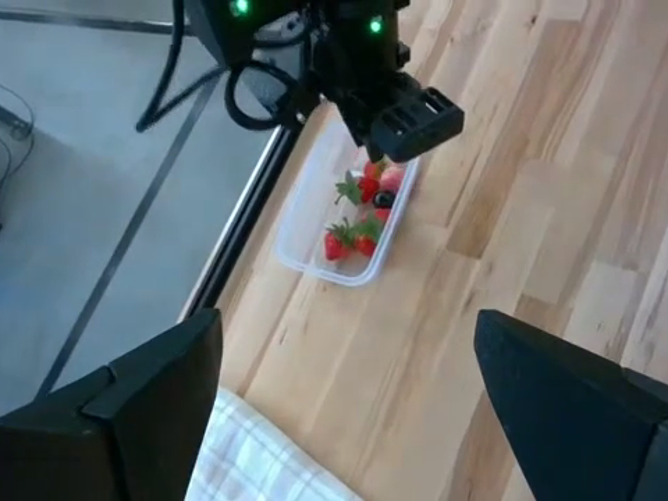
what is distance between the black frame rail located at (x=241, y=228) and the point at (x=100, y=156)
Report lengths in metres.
2.08
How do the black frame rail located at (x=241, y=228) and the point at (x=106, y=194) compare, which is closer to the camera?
black frame rail located at (x=241, y=228)
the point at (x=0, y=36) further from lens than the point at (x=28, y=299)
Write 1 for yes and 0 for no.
1
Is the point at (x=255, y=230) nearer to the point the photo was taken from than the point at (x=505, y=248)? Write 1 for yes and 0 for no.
0
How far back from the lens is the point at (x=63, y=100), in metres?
2.63
